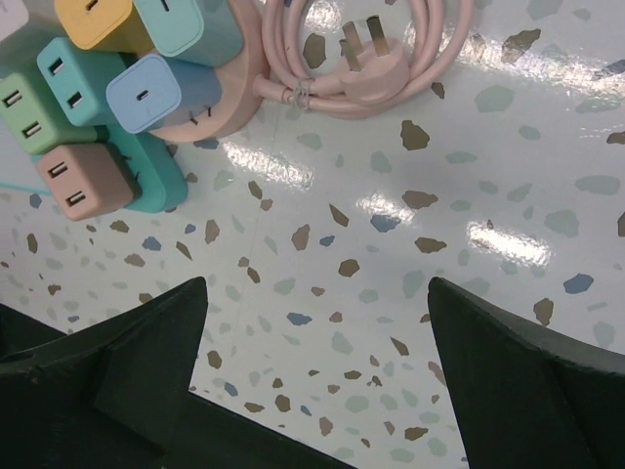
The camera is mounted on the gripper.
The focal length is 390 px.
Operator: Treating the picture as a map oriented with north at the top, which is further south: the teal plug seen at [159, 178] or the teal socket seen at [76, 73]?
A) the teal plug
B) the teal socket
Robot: A
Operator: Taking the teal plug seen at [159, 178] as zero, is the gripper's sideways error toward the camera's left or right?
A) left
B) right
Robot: B
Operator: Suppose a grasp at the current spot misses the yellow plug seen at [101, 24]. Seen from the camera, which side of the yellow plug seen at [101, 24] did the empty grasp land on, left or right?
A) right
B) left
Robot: A
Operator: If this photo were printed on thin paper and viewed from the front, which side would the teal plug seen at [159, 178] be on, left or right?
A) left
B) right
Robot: A
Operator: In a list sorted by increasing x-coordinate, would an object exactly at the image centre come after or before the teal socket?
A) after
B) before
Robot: A
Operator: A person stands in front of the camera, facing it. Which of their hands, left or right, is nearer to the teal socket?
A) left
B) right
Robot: B
